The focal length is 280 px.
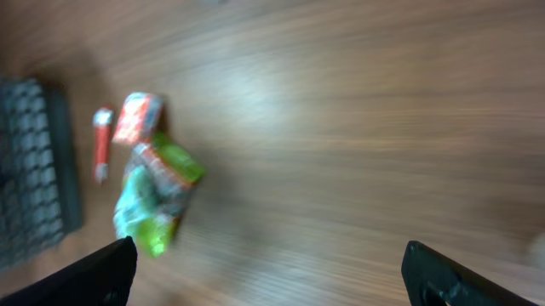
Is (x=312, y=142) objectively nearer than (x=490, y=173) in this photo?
No

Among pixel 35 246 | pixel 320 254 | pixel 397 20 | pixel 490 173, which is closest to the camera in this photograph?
pixel 490 173

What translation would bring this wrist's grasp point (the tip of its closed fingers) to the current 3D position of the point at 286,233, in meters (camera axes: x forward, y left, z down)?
(0.244, -0.021, 0.064)

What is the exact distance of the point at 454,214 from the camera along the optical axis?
0.245 metres

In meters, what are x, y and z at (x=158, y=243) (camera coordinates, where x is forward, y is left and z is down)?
(0.437, 0.176, 0.145)

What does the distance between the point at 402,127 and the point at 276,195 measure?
0.525ft

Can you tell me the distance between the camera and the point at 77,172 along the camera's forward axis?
58.7 centimetres

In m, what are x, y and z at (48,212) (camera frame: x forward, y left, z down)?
(0.545, 0.440, 0.121)

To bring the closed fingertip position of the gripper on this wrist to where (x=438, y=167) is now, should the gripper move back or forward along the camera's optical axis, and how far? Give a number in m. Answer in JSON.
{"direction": "forward", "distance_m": 0.152}

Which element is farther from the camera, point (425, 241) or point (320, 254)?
point (320, 254)

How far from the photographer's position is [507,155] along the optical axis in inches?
8.71

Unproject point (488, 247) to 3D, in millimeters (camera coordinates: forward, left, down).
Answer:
(236, -189, 82)

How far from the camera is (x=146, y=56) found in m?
0.428

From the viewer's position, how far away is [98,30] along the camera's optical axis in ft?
1.585

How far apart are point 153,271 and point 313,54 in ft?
1.490

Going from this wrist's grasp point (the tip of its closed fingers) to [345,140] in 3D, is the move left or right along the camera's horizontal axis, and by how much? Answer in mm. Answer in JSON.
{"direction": "right", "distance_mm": 78}

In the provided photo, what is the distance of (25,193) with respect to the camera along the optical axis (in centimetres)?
50.9

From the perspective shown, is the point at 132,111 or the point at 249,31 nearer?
the point at 249,31

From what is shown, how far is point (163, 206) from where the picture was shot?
0.418 m

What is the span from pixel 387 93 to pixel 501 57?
86 millimetres

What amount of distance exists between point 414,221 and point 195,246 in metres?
0.312

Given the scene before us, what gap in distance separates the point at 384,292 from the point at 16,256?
625 mm

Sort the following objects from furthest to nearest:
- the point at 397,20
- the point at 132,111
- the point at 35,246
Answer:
the point at 35,246
the point at 132,111
the point at 397,20

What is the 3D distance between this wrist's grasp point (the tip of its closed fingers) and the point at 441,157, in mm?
216

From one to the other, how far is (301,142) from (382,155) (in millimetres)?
88

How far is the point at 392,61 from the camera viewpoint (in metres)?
0.254

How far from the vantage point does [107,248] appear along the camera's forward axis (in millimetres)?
81
